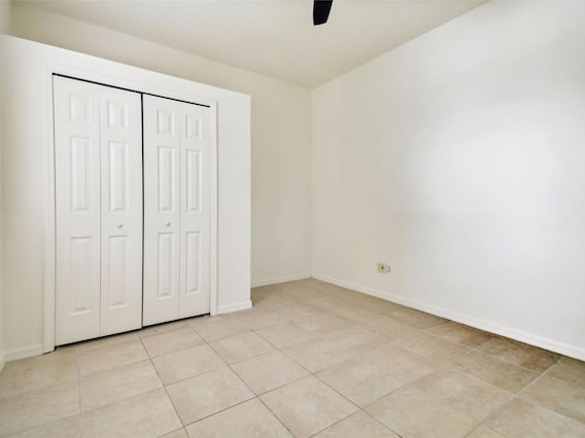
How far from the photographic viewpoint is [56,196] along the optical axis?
239cm

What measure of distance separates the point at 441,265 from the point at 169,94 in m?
3.14

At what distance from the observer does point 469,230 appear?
2778mm

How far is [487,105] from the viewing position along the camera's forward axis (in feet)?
8.59

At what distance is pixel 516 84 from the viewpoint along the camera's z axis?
243 cm

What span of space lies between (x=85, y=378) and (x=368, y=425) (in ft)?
5.82

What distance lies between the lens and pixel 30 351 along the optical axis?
230 centimetres

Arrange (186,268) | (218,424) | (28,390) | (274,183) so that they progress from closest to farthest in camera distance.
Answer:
(218,424) < (28,390) < (186,268) < (274,183)

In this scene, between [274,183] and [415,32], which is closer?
[415,32]

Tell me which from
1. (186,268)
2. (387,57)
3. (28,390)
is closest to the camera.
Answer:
(28,390)

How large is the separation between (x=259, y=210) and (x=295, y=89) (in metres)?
1.93

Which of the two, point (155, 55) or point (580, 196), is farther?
point (155, 55)

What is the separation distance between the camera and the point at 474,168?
2.74 m

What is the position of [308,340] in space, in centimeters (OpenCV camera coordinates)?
(14, 102, 249)

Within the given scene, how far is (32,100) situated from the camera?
90.8 inches

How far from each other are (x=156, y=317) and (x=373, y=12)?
11.5 feet

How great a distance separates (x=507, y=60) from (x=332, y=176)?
238 centimetres

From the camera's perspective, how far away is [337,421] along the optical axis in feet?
5.05

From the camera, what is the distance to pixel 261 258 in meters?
4.26

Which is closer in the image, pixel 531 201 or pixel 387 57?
pixel 531 201

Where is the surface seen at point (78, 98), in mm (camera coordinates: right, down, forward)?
(-1691, -961, 2458)

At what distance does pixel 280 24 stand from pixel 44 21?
2199 millimetres

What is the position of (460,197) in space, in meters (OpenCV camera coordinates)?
(1.64, -0.21, 2.84)
